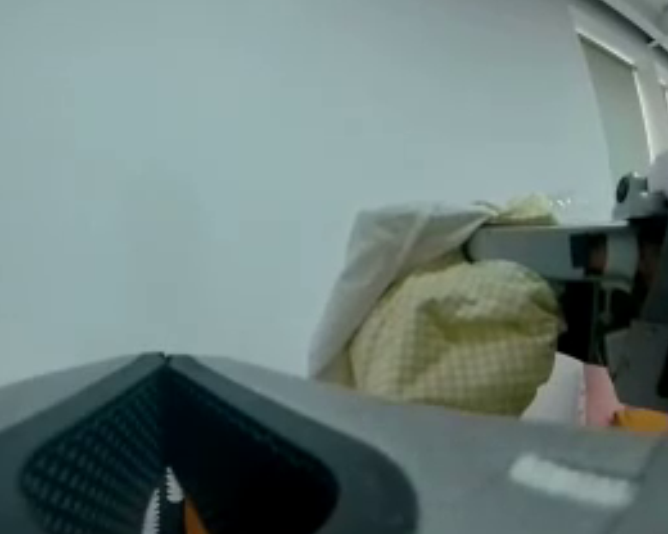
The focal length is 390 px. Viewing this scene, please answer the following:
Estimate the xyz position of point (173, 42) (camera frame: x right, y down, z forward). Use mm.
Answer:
(-420, -642, 919)

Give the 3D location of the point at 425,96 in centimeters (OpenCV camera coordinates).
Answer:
(36.1, -59.1, 140.0)

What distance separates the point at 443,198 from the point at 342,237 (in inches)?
17.10

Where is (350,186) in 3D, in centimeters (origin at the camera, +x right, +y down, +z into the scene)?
(5.7, -24.3, 122.5)

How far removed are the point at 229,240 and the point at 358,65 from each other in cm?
74.5

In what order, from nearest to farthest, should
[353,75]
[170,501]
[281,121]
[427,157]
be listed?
[170,501] → [281,121] → [353,75] → [427,157]

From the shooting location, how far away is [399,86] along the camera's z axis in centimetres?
134.0

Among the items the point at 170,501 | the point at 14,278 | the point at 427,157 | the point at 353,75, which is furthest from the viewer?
the point at 427,157

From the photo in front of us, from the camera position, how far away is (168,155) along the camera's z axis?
932 millimetres

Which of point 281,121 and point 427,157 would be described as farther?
point 427,157

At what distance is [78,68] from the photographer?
2.555ft

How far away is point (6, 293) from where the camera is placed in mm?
733

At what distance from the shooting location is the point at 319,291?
46.20 inches

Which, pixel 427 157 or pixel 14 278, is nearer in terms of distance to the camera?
pixel 14 278

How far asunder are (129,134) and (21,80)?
347 mm

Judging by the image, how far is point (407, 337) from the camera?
0.263 m

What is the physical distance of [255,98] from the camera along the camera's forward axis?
3.475 feet

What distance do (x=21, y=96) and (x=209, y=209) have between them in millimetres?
610

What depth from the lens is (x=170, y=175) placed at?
0.938m

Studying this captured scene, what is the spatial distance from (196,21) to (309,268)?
813 mm

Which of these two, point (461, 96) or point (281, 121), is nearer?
point (281, 121)

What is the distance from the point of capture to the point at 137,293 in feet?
2.985

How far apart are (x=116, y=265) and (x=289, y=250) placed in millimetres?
477
